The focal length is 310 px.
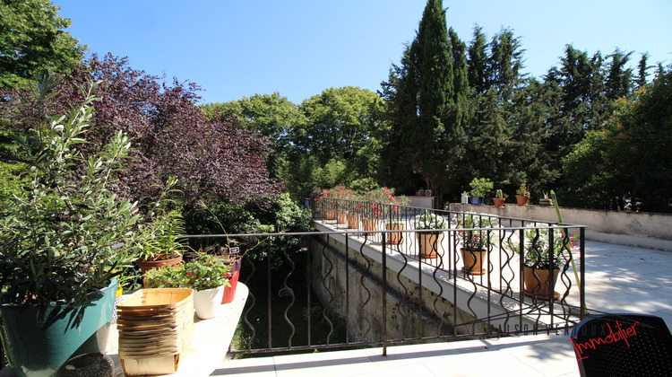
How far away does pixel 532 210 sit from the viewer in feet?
29.7

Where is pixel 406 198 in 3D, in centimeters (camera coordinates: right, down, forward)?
(214, 31, 956)

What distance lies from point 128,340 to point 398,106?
14882mm

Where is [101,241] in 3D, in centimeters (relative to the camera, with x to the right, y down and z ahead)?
(-84, 19, 113)

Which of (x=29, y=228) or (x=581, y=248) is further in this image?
(x=581, y=248)

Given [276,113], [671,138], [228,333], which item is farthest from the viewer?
[276,113]

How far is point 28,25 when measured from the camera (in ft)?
31.6

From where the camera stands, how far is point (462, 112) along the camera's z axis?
44.7 ft

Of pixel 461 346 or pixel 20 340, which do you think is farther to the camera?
pixel 461 346

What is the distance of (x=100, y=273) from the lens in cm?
109

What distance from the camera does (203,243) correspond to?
8562 millimetres

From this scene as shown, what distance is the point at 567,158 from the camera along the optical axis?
9.57 metres

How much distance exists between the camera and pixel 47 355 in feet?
3.38

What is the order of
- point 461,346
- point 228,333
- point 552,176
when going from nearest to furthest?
point 228,333 < point 461,346 < point 552,176

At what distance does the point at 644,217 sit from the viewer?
6.35 metres

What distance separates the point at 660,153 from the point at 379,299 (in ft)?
21.9

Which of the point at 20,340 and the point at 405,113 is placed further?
the point at 405,113

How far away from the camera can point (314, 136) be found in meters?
21.4

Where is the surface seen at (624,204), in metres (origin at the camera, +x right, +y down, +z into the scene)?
(7.58, 0.41, 8.23)

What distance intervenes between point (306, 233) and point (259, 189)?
21.4ft

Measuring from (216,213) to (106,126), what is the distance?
5316 mm

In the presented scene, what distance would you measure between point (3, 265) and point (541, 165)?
15869 mm

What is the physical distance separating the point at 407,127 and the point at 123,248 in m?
14.4
